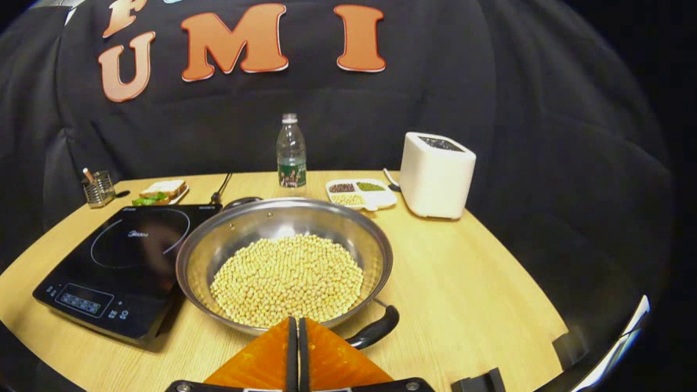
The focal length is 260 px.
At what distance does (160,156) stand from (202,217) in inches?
23.33

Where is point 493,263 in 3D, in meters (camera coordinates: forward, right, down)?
(0.363, 0.257, 0.121)

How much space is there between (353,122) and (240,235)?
0.603 meters

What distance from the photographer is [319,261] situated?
325 mm

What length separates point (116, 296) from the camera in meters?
0.175

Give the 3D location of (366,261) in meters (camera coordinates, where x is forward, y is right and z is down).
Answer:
(0.313, 0.026, 0.095)

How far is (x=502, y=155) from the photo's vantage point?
0.764 meters

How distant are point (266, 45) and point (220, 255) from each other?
70.4cm

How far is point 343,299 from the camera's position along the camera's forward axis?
0.877ft

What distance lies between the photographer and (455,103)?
2.546 feet

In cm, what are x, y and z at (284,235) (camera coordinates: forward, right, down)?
(37.0, -9.7, 6.9)

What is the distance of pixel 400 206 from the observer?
551mm

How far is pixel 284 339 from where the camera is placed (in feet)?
0.351

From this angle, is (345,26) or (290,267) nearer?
(290,267)

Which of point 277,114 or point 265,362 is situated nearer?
point 265,362

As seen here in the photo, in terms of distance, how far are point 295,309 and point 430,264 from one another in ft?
0.728

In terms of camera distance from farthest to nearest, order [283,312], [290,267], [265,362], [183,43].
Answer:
[183,43], [290,267], [283,312], [265,362]

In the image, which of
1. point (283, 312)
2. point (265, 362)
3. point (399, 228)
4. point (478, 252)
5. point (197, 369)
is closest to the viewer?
point (265, 362)

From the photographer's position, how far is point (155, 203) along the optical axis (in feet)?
1.544

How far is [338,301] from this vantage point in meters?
0.263

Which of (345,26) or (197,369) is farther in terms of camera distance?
(345,26)

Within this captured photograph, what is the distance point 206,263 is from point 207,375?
6.53 inches

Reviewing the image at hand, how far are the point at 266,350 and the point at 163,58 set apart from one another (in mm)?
946
